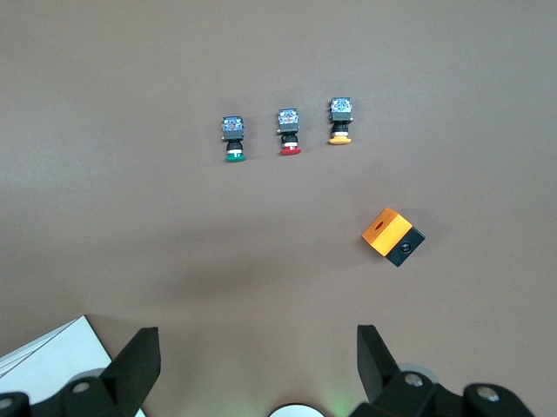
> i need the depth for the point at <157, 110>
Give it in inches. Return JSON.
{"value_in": 25}
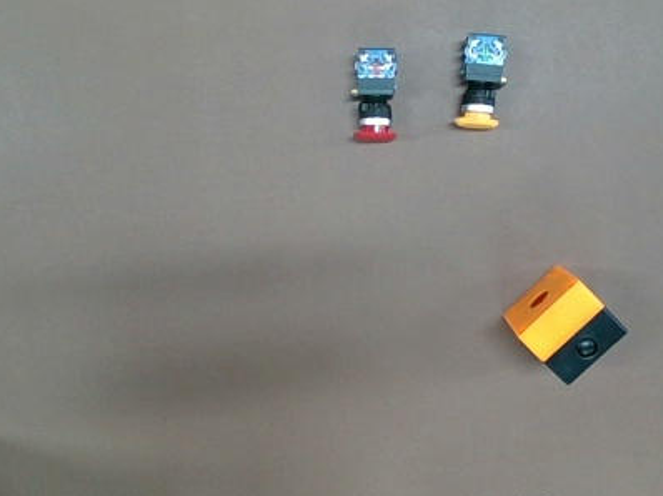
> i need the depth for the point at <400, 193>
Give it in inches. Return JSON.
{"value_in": 24}
